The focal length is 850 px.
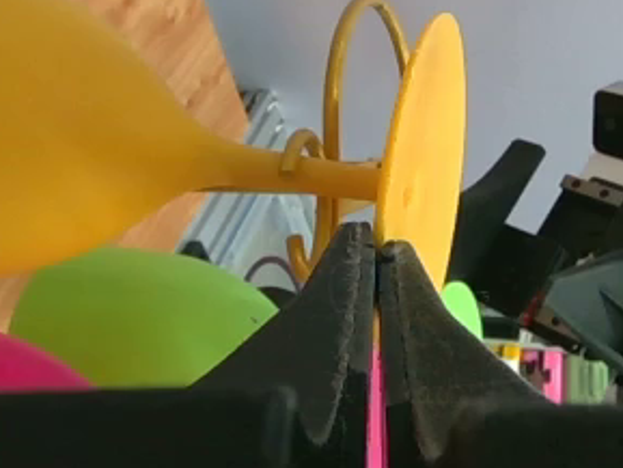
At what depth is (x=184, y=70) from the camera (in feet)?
2.47

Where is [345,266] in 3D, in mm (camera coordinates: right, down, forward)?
(5, 4, 119)

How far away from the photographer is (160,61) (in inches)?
28.32

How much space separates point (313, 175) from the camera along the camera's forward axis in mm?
176

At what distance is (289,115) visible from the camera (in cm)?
93.4

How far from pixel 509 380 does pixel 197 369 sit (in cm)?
23.9

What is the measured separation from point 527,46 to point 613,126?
309 mm

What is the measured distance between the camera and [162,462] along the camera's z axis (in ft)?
0.11

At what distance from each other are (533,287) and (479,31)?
1.249 feet

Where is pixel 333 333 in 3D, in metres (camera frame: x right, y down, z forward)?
(0.003, 0.011, 0.096)

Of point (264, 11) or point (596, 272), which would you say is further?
point (264, 11)

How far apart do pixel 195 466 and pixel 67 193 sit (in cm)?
15.6

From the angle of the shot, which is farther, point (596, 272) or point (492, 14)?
point (492, 14)

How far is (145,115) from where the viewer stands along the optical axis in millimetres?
184

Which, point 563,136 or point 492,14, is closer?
point 492,14

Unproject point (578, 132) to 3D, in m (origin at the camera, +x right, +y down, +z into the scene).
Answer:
(0.267, -0.101, 0.820)

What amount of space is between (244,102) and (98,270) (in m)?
0.59

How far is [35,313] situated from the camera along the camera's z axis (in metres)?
0.33

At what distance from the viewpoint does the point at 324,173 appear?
0.573 feet

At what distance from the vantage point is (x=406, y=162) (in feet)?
0.51

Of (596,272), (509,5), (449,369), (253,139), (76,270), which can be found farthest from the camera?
(253,139)

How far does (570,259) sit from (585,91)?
36.4 cm

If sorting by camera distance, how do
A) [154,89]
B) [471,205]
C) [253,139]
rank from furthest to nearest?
[253,139] → [471,205] → [154,89]
